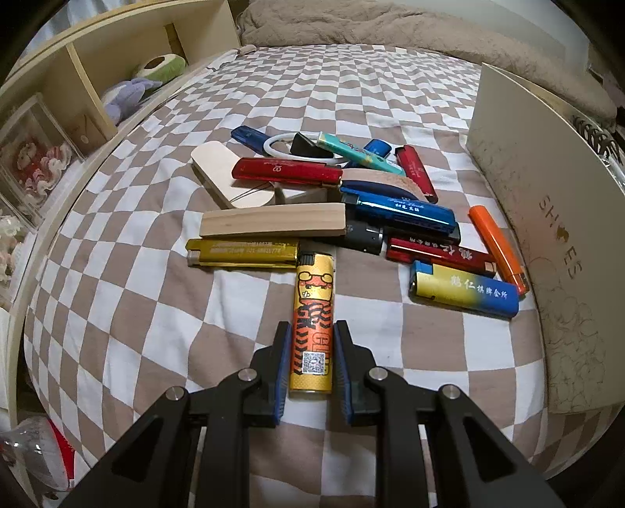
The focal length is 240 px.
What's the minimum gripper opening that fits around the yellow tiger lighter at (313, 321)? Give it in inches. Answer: Around 0.8 in
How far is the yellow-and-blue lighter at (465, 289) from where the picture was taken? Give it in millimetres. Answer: Around 120 mm
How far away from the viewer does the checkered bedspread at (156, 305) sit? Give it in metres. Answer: Around 0.136 m
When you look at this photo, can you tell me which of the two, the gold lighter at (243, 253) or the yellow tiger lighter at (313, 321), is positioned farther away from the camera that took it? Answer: The gold lighter
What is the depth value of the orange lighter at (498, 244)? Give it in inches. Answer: Around 5.5 in
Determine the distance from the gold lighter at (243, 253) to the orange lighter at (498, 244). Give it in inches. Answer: Around 7.2 in
